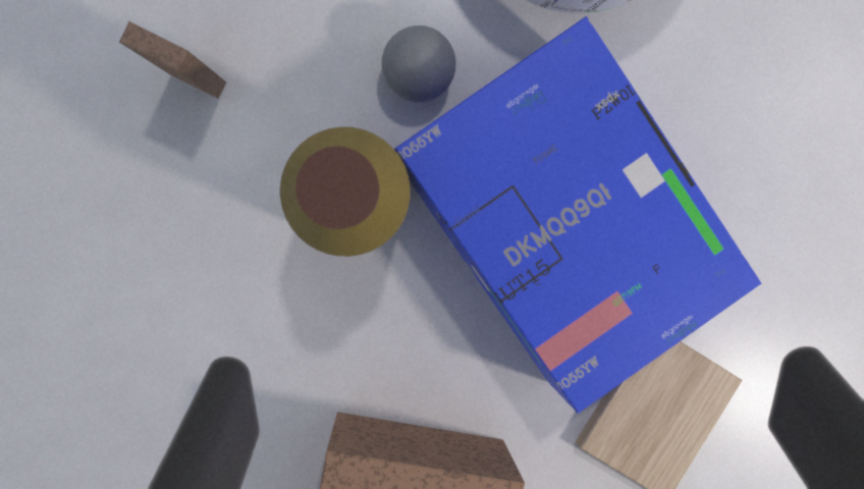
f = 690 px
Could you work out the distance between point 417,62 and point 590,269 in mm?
About 135 millimetres.

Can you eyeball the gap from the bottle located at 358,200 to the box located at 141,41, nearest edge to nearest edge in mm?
About 66 millimetres.

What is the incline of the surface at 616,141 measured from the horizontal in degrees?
About 0°.

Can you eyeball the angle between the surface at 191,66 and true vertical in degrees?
About 0°.

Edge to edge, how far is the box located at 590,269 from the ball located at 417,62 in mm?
About 13 millimetres.

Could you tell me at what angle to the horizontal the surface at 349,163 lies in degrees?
About 0°.

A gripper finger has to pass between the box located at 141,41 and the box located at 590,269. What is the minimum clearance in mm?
About 101 millimetres.

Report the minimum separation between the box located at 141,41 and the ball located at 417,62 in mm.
About 86 millimetres.

